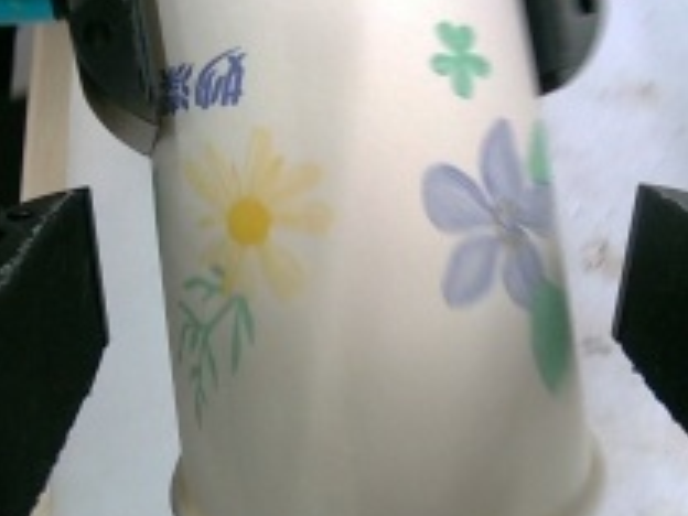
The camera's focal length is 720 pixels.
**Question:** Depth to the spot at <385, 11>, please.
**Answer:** 0.094 meters.

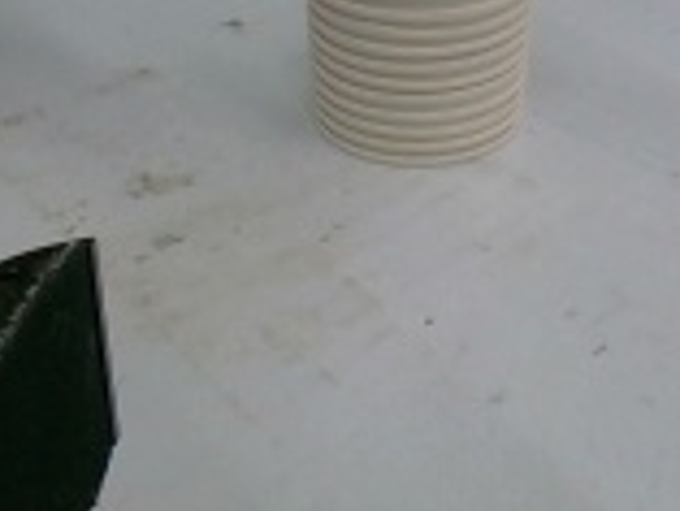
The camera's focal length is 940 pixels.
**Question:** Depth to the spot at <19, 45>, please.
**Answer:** 0.386 meters.

